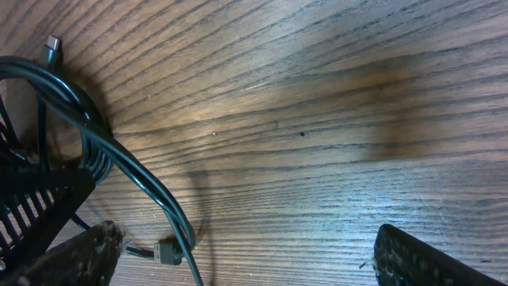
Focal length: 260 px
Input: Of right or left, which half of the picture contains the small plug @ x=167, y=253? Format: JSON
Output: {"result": "left"}
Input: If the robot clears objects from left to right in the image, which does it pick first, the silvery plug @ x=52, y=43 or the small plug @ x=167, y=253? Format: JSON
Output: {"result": "the silvery plug"}
